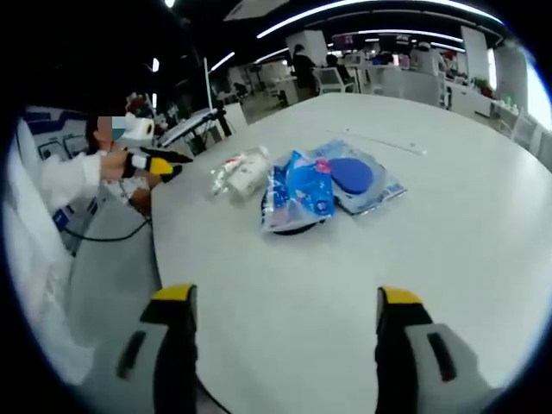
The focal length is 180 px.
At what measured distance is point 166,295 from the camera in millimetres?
84

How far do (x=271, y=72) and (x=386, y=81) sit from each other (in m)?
4.760

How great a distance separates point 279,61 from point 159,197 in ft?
18.195

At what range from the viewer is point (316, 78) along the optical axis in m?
2.382

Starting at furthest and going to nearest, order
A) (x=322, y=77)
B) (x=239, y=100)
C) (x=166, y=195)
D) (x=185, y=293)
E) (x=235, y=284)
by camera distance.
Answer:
(x=239, y=100) > (x=322, y=77) > (x=166, y=195) > (x=235, y=284) > (x=185, y=293)

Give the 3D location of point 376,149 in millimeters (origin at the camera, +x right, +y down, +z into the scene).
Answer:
(216, -140, 369)

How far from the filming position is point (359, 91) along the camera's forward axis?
276.9 cm

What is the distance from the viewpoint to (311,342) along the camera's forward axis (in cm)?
14.9

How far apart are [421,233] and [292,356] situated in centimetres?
22.4

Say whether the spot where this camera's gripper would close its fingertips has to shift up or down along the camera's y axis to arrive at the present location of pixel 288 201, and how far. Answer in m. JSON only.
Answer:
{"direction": "up", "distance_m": 0.065}

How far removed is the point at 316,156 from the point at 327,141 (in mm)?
116

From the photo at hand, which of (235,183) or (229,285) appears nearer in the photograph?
(229,285)

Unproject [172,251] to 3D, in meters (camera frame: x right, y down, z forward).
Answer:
(-0.223, 0.085, 0.307)

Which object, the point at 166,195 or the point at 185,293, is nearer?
the point at 185,293

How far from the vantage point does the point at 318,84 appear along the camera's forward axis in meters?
2.435

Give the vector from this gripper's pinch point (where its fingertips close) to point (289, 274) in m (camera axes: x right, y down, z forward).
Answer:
(-0.005, 0.027, 0.090)

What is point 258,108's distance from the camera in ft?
15.645

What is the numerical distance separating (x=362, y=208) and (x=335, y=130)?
34.4 cm

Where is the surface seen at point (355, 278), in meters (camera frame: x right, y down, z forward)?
(0.084, 0.081, 0.190)

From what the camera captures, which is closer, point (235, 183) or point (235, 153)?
point (235, 183)

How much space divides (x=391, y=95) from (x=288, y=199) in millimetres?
1288

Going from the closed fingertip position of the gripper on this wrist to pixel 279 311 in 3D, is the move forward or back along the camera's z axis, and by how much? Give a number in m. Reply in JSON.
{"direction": "forward", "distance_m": 0.057}

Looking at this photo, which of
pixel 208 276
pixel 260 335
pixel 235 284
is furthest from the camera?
pixel 208 276

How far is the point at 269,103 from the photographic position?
4582 millimetres

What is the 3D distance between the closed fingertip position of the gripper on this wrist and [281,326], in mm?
88

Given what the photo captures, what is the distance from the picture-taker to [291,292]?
0.199 m

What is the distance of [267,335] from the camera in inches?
6.52
